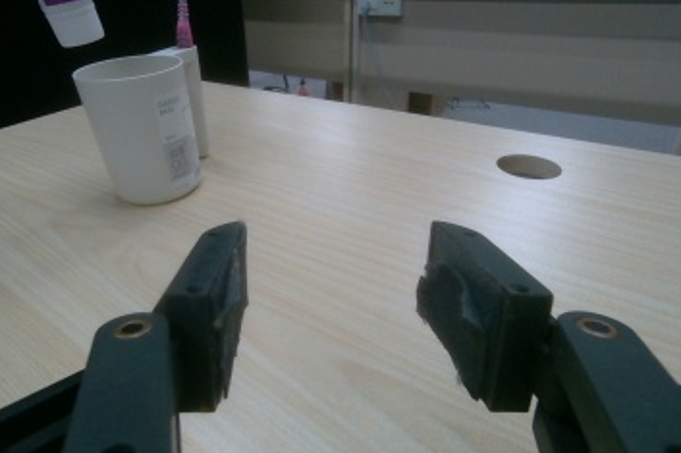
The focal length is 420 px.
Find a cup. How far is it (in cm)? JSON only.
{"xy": [137, 118], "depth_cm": 28.2}
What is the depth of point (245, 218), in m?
0.302
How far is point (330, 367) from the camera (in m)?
0.191
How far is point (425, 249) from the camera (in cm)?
26.0
